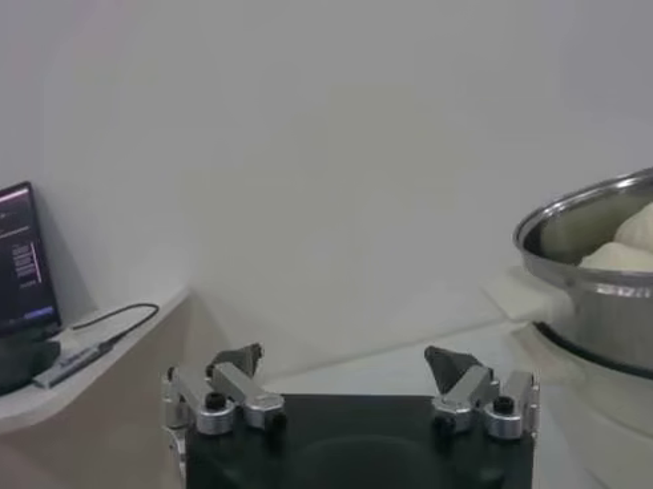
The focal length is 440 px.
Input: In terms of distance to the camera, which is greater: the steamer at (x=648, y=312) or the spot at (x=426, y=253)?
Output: The spot at (x=426, y=253)
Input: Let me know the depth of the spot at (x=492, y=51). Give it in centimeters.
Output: 60.9 centimeters
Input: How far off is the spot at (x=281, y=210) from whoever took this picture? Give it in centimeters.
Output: 70.0 centimeters
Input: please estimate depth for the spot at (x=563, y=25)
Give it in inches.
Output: 23.1 inches
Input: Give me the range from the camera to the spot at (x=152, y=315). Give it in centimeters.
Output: 59.3 centimeters
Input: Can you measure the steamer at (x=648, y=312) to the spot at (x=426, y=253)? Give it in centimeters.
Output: 42.2 centimeters
